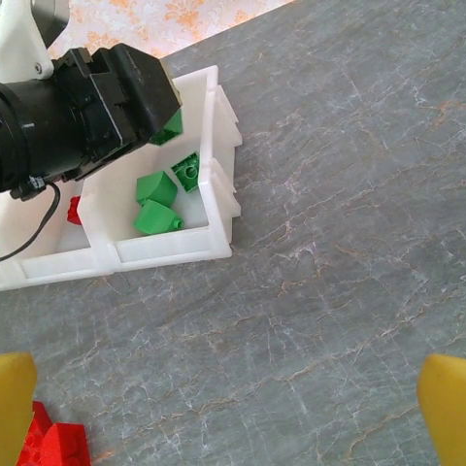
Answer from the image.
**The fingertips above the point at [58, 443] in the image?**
Yes.

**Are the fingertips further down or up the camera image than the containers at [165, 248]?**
Down.

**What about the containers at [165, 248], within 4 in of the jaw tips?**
No.

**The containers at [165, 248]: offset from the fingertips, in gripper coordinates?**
2.1 in to the left, 3.4 in down and 8.7 in forward.

